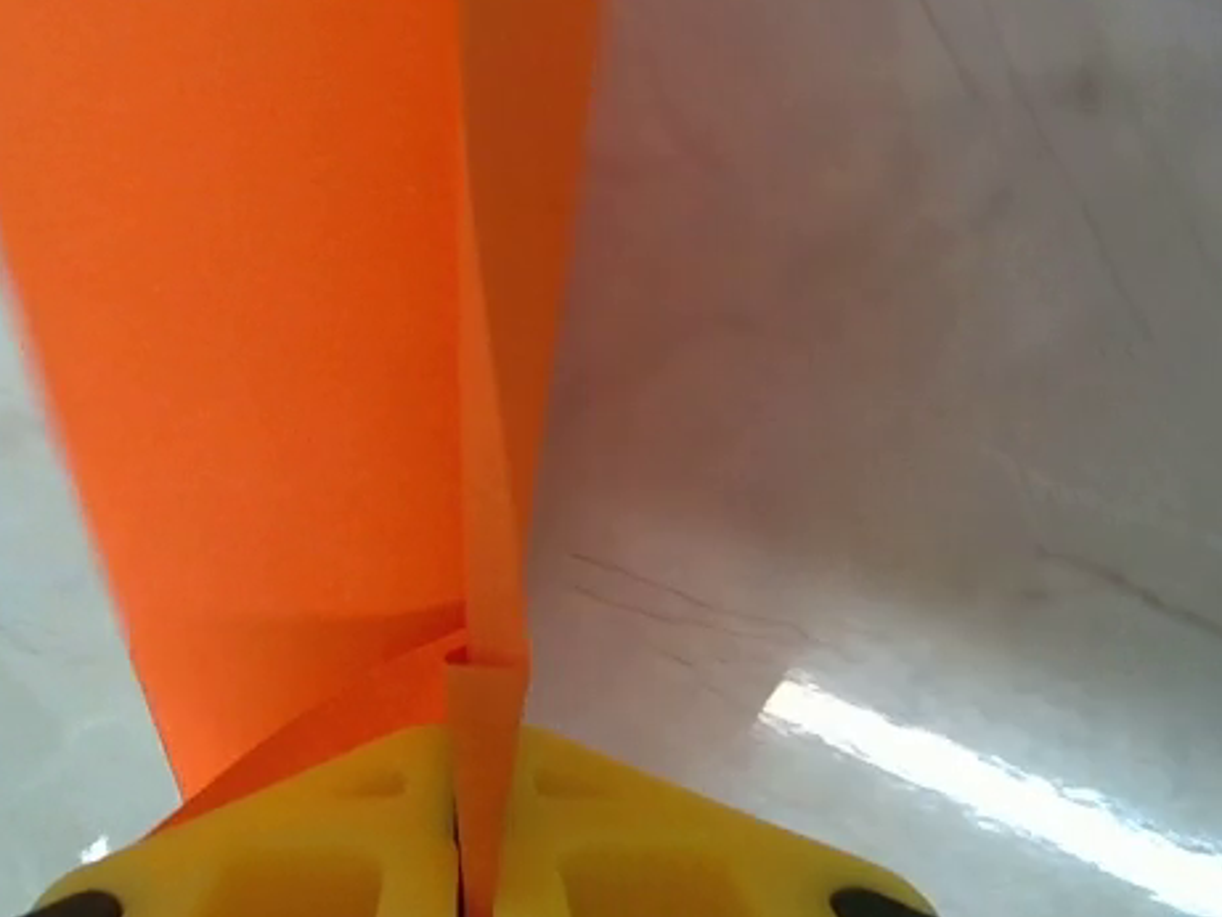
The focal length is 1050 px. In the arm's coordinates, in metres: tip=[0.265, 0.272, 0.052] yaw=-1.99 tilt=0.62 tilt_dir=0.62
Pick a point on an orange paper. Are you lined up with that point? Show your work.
Orange paper: at (261, 1)
Going straight down, the gripper lands at: (648, 627)
Offset right in the picture ≈ -0.053 m
Offset up in the picture ≈ 0.079 m
Picture right, in the arm's axes = (cos(yaw), sin(yaw)) = (cos(-1.99), sin(-1.99)) = (-0.407, -0.913)
Picture up, in the arm's axes = (-sin(yaw), cos(yaw)) = (0.913, -0.407)
Move = offset right × picture right + offset up × picture up = -0.053 × (-0.407, -0.913) + 0.079 × (0.913, -0.407) = (0.094, 0.016) m
Target = tip + move = (0.265, 0.272) + (0.094, 0.016) = (0.359, 0.288) m
Distance to move = √(0.094² + 0.016²) = 0.095 m
Lined up (within 0.02 m)? 0.095 ≥ 0.02, so no
